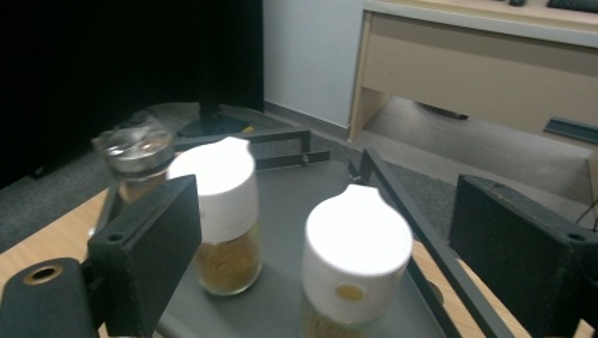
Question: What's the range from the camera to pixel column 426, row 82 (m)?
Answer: Pixel column 426, row 82 sits about 1.42 metres away.

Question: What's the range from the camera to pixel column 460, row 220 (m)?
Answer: Pixel column 460, row 220 sits about 0.10 metres away.

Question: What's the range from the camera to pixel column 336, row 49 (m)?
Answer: Pixel column 336, row 49 sits about 1.55 metres away.

